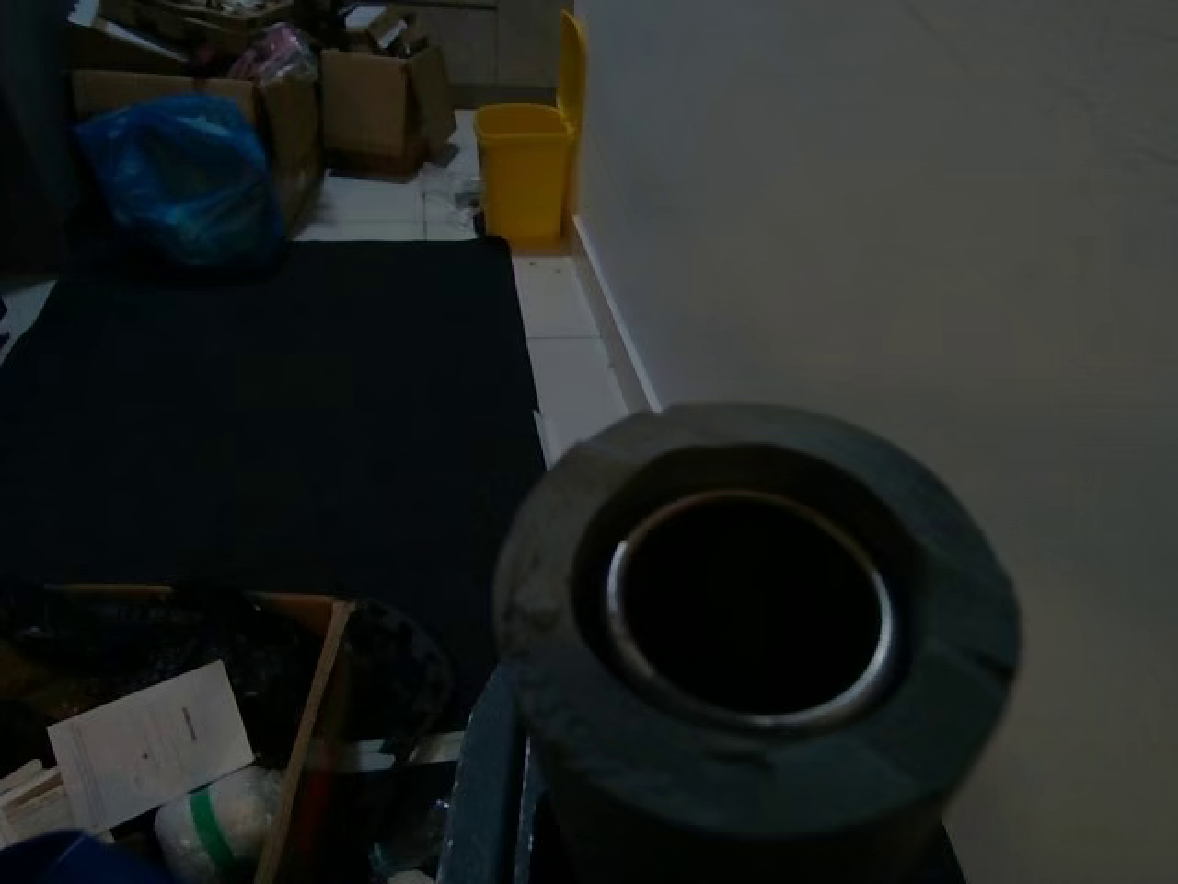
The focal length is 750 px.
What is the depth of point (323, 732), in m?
0.680
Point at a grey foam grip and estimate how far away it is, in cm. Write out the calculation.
Location: (665, 796)
Endpoints: (499, 644), (1016, 644)
Size in the image = 1016 - 499 = 517 px
Actual size ≈ 5.2 cm
Distance from the camera = focal length · actual size / size in the image = 750 · 5.2 / 517 = 7.5 cm
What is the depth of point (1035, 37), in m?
0.436
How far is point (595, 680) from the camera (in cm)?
7.5
